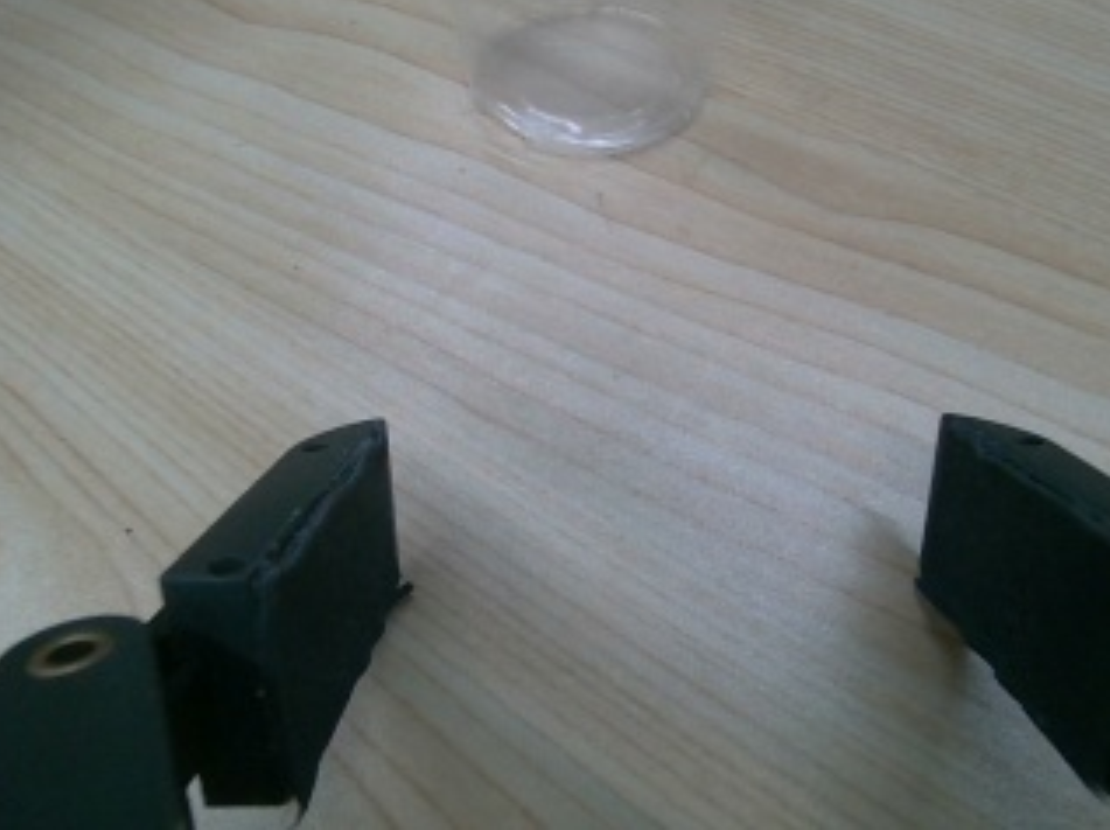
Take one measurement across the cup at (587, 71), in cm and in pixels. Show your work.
True size ≈ 4.7 cm
Edges: (470, 71), (709, 71)
Size in pixels = 709 − 470 = 239 px
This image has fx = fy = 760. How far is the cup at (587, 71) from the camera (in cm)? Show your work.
Depth = focal length × true size / size in pixels = 760 × 4.7 / 239 = 14.9 cm
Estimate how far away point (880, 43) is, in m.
0.160
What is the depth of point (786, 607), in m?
0.101
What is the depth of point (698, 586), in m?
0.103
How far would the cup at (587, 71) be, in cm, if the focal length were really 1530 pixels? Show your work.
Depth = focal length × true size / size in pixels = 1530 × 4.7 / 239 = 30.1 cm
